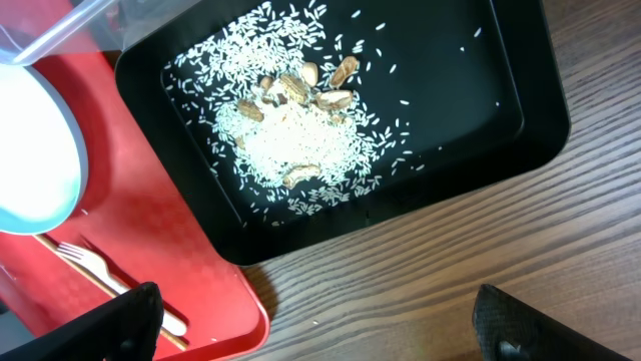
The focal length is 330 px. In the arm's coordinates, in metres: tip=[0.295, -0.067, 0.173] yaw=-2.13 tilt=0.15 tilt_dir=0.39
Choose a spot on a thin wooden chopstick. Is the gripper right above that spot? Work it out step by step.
Thin wooden chopstick: pixel (43, 239)
Spot straight below the gripper: (346, 149)
Gap right in the picture ≈ -0.317 m
Gap up in the picture ≈ -0.109 m
Picture right, in the arm's axes = (cos(yaw), sin(yaw)) = (cos(-2.13), sin(-2.13)) = (-0.531, -0.848)
Picture up, in the arm's axes = (-sin(yaw), cos(yaw)) = (0.848, -0.531)
Move = gap right × picture right + gap up × picture up = -0.317 × (-0.531, -0.848) + (-0.109) × (0.848, -0.531) = (0.076, 0.327) m
Goal = tip + move = (0.295, -0.067) + (0.076, 0.327) = (0.371, 0.260) m
Length of the move = √(0.076² + 0.327²) = 0.336 m
Lined up (within 0.02 m)? 0.336 ≥ 0.02, so no
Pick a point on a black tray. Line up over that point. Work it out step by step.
Black tray: pixel (482, 141)
Spot straight below the gripper: (346, 149)
Gap right in the picture ≈ 0.103 m
Gap up in the picture ≈ 0.010 m
Picture right, in the arm's axes = (cos(yaw), sin(yaw)) = (cos(-2.13), sin(-2.13)) = (-0.531, -0.848)
Picture up, in the arm's axes = (-sin(yaw), cos(yaw)) = (0.848, -0.531)
Move = gap right × picture right + gap up × picture up = 0.103 × (-0.531, -0.848) + 0.010 × (0.848, -0.531) = (-0.046, -0.093) m
Goal = tip + move = (0.295, -0.067) + (-0.046, -0.093) = (0.249, -0.160) m
Length of the move = √((-0.046)² + (-0.093)²) = 0.104 m
Lined up already (within 0.02 m)? 0.104 ≥ 0.02, so no
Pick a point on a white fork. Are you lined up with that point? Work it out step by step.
White fork: pixel (76, 254)
Spot straight below the gripper: (346, 149)
Gap right in the picture ≈ -0.280 m
Gap up in the picture ≈ -0.123 m
Picture right, in the arm's axes = (cos(yaw), sin(yaw)) = (cos(-2.13), sin(-2.13)) = (-0.531, -0.848)
Picture up, in the arm's axes = (-sin(yaw), cos(yaw)) = (0.848, -0.531)
Move = gap right × picture right + gap up × picture up = -0.280 × (-0.531, -0.848) + (-0.123) × (0.848, -0.531) = (0.044, 0.303) m
Goal = tip + move = (0.295, -0.067) + (0.044, 0.303) = (0.339, 0.236) m
Length of the move = √(0.044² + 0.303²) = 0.306 m
Lined up (within 0.02 m)? 0.306 ≥ 0.02, so no
